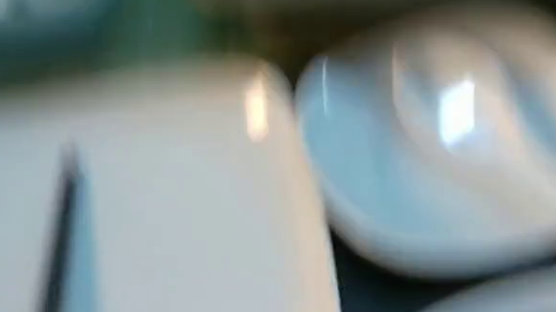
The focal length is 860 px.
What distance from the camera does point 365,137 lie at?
36.6cm

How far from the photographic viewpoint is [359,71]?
0.38m

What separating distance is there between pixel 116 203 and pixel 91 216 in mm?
12

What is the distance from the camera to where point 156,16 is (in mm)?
424

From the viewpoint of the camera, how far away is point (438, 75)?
0.38 m

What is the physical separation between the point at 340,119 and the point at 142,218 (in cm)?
9.3

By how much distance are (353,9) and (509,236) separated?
0.367 ft

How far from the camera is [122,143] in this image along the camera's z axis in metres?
0.38

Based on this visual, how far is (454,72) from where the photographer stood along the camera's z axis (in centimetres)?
37.4

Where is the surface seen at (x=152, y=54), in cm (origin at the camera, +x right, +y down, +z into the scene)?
(-5.9, -4.8, 40.9)

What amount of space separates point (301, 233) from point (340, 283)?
0.03 metres

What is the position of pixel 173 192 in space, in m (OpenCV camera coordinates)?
(-0.045, 0.015, 0.369)

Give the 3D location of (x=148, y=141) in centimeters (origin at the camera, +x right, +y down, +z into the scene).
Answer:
(-5.7, -0.7, 38.2)

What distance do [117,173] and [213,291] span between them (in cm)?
7.2

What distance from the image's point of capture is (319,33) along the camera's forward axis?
0.38 m

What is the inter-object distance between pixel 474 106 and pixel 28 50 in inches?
8.16

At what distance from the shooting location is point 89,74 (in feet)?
1.33

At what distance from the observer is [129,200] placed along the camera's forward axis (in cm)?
36.9
